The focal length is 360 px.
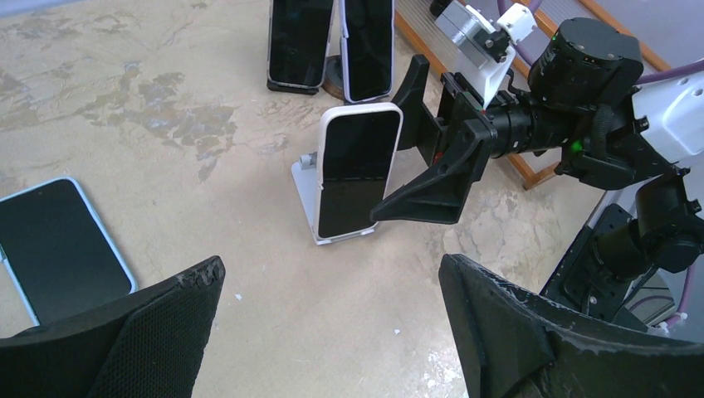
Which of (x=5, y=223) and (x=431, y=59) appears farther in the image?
(x=431, y=59)

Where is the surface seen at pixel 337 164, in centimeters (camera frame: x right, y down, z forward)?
(-1.8, -3.4, 31.7)

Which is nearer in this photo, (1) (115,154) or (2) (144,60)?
(1) (115,154)

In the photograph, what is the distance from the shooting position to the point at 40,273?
30.8 centimetres

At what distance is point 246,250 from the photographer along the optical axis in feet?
1.231

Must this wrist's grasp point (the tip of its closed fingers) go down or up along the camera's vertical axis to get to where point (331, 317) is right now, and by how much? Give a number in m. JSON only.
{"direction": "down", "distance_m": 0.093}

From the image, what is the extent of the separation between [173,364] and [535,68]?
1.078 ft

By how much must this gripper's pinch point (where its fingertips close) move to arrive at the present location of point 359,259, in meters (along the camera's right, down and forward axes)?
(0.010, 0.039, 0.253)

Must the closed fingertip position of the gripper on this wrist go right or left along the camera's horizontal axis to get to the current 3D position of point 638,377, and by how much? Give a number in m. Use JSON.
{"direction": "right", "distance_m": 0.049}

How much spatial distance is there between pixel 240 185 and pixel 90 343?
351 millimetres

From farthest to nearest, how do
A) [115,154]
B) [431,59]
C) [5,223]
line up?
[431,59] > [115,154] > [5,223]

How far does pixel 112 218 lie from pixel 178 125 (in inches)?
5.30

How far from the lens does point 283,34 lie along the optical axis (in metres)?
0.434

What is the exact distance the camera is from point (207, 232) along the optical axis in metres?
0.374

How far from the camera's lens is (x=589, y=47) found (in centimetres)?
26.3

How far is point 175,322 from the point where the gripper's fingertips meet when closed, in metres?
0.064

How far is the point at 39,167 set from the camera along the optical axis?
364mm

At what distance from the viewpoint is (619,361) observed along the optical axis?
0.055 meters

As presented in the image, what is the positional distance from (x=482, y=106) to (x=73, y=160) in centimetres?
41.5

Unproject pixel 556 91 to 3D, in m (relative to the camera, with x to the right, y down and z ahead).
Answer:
(0.163, -0.091, 0.290)

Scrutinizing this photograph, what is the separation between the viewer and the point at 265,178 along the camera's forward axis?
1.385 feet

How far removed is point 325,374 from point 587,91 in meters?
0.335

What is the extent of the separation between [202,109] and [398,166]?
0.262m

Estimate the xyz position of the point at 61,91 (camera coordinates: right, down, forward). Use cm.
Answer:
(-34.6, -13.0, 41.2)

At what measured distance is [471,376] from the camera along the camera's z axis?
4.87 inches

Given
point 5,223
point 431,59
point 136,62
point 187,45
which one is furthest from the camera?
point 431,59

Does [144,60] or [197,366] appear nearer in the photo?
[197,366]
